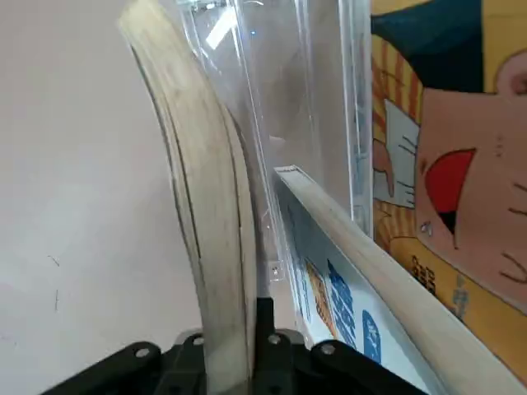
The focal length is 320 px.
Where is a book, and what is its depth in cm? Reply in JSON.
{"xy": [201, 230], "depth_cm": 9.1}
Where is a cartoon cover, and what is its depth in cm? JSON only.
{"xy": [444, 164], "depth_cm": 10.7}
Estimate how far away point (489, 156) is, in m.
0.088
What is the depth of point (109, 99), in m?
0.326
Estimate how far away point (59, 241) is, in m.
0.410
